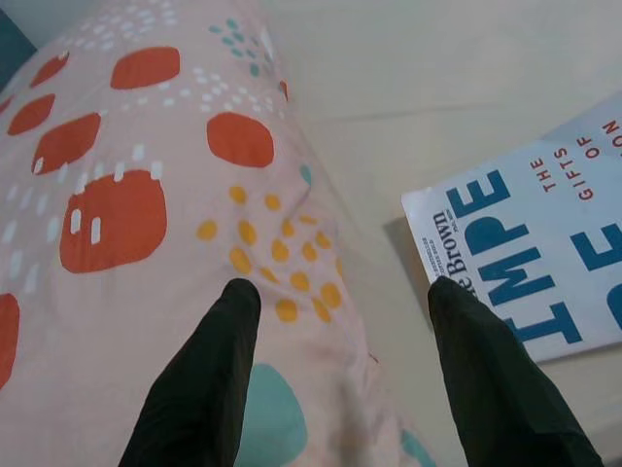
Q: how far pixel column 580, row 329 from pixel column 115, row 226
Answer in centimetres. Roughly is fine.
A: 28 centimetres
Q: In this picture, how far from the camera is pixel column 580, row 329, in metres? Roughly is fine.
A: I'd estimate 0.24 metres.
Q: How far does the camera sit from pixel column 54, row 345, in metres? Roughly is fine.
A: Close to 0.19 metres.
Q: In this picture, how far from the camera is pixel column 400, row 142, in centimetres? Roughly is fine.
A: Estimated at 38 centimetres.
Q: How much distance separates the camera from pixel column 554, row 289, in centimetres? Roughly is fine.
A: Looks like 25 centimetres.
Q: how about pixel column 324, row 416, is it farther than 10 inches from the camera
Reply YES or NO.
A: NO
